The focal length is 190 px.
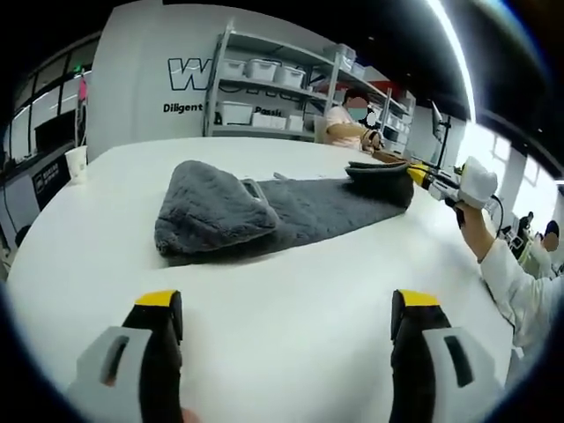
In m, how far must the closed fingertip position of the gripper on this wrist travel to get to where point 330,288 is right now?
0.066

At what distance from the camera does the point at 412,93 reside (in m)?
3.668

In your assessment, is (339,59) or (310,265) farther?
(339,59)

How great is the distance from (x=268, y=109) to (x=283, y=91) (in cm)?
36.8

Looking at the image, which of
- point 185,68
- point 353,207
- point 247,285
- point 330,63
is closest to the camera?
point 247,285

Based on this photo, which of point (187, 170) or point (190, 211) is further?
point (187, 170)

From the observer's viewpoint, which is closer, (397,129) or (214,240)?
(214,240)

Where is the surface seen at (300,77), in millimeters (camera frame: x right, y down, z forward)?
(176, -1640, 1845)

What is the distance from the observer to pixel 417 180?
0.306m

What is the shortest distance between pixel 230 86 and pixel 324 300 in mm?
2679

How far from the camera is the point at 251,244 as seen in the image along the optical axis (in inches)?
7.60

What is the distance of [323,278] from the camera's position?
0.579 ft

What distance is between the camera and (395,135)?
3954 millimetres

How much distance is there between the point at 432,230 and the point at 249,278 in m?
0.392

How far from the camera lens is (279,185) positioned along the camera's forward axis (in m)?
0.340

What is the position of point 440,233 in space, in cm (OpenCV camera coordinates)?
(34.9, 5.2, 31.1)

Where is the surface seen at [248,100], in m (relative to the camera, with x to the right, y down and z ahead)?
(-0.531, -1.557, 2.264)

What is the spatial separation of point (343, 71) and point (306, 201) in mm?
2858

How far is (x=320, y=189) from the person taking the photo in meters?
0.371

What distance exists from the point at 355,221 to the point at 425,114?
21.895ft

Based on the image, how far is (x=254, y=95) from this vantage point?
7.434 feet

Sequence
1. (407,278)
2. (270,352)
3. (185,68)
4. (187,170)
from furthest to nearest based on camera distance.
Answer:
(185,68), (187,170), (407,278), (270,352)

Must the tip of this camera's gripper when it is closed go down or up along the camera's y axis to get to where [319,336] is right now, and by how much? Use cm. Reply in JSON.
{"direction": "down", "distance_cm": 4.6}

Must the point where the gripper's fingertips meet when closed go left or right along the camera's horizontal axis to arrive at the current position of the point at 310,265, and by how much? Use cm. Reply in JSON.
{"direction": "right", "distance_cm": 2.9}

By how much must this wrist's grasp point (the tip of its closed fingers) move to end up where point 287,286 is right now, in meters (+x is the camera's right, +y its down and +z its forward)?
(0.004, 0.019, 0.036)

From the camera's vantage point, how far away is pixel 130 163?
0.376m

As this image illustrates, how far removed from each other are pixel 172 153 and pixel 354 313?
603 millimetres
